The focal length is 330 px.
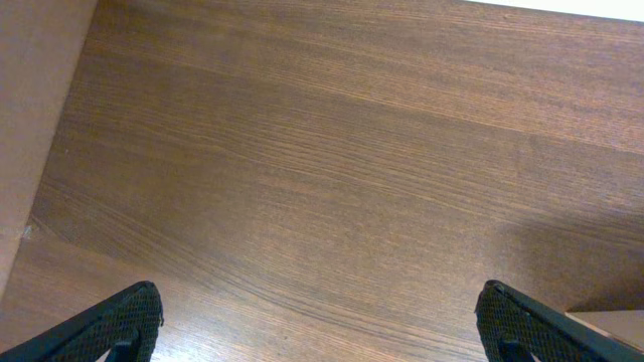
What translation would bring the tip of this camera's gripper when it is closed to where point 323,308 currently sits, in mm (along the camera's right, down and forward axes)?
(0, 115, 289)

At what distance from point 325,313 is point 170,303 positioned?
0.201 m

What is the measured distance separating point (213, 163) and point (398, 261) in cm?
26.4

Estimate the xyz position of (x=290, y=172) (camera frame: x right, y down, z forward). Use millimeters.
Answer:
(-42, -12, 409)

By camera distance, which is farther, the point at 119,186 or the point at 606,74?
the point at 119,186

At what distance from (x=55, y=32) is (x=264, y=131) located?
0.331 meters

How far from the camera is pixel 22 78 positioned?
423mm

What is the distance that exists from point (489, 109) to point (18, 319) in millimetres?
679

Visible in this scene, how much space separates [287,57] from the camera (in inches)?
16.83

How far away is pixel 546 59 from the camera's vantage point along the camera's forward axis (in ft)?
1.228

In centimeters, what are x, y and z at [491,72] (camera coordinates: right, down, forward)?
(19.8, -12.9, 38.3)

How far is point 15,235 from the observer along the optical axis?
45.4 cm

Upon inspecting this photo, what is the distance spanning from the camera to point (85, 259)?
17.46 inches

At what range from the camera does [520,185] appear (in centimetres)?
36.4

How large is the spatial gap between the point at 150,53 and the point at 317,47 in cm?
24.4

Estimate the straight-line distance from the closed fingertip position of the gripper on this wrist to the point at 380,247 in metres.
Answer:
0.297

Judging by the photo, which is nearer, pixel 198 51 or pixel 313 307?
pixel 313 307

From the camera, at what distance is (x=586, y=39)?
37.0cm

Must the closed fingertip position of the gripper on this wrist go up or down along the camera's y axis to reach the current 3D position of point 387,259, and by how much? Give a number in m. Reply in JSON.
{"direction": "down", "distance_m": 0.057}

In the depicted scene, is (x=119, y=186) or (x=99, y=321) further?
(x=119, y=186)

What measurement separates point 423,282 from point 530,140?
7.95 inches

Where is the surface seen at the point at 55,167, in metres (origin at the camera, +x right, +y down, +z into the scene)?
(-0.388, -0.021, 0.468)

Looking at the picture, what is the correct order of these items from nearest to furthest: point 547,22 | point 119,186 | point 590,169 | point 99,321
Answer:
point 99,321 < point 590,169 < point 547,22 < point 119,186

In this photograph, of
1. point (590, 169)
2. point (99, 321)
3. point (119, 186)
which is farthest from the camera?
point (119, 186)

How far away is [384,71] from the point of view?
404 mm

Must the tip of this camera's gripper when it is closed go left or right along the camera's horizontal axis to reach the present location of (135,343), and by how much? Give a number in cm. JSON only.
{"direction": "left", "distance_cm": 4.7}

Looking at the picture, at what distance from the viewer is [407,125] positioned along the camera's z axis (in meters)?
0.392
